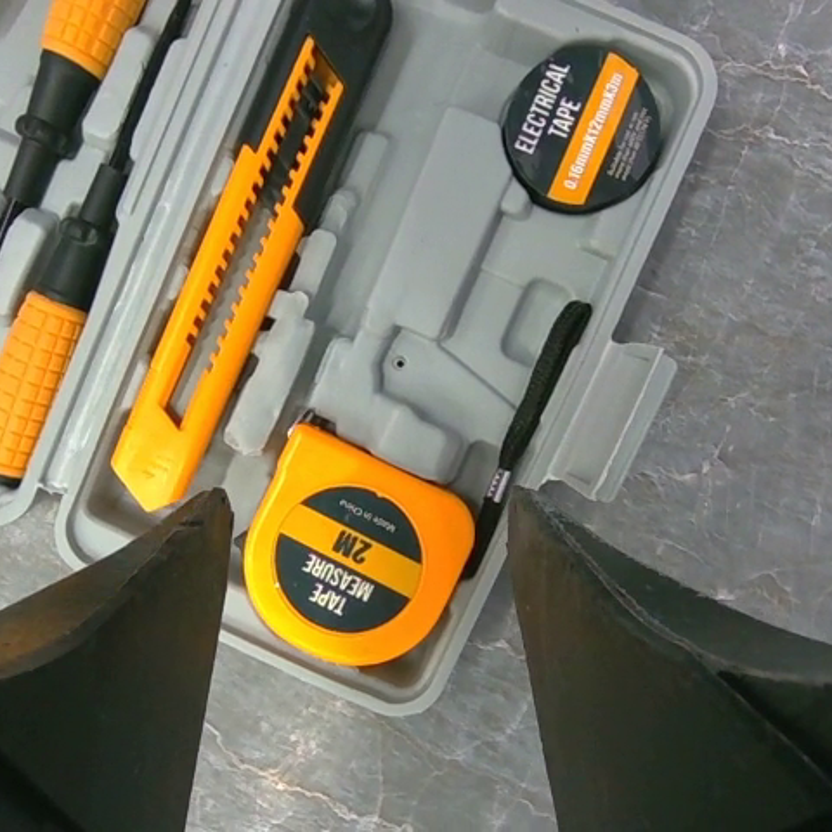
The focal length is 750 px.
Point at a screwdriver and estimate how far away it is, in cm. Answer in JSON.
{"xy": [44, 337], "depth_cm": 21.0}
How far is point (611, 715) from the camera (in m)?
0.085
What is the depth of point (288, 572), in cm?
20.4
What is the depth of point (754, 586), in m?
0.226
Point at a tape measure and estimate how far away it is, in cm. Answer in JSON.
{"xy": [359, 538], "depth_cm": 20.5}
